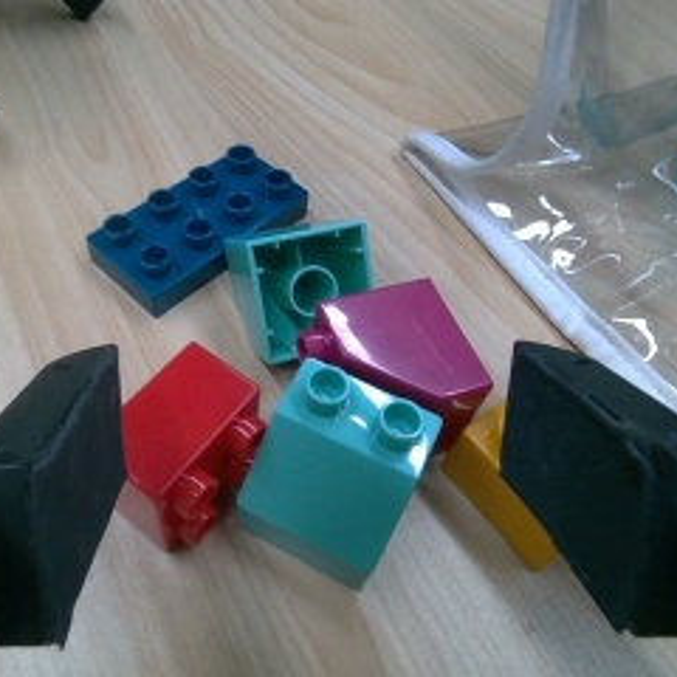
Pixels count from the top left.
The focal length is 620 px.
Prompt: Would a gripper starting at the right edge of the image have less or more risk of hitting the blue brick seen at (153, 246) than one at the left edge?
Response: less

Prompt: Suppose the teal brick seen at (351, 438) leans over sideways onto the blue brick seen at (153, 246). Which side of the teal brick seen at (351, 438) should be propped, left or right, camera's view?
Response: left

